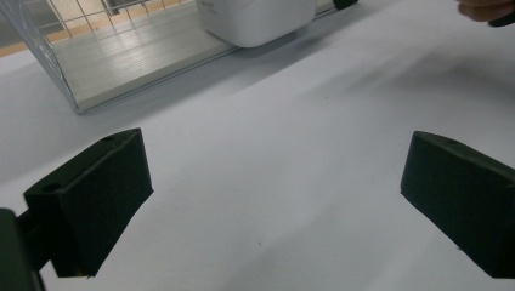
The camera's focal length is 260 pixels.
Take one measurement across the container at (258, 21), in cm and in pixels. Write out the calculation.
Physical size ≈ 12.1 cm
Opposite edges: (202, 23), (307, 23)
Size in pixels = 307 - 202 = 105 px
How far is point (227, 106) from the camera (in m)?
0.243
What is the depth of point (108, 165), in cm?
7.2
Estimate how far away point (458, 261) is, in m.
0.142
